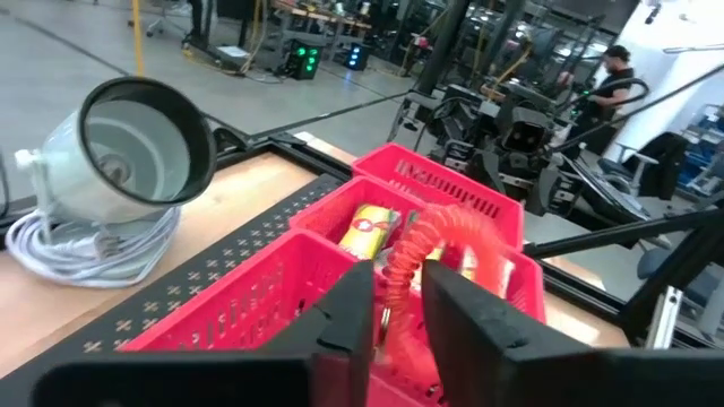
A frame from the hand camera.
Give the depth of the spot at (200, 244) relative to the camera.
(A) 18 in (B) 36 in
(A)

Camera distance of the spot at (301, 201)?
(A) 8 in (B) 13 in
(B)

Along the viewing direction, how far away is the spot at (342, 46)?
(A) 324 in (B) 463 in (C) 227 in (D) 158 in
(C)

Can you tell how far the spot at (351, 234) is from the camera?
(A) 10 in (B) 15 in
(A)

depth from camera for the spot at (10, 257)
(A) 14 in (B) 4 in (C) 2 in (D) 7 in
(A)

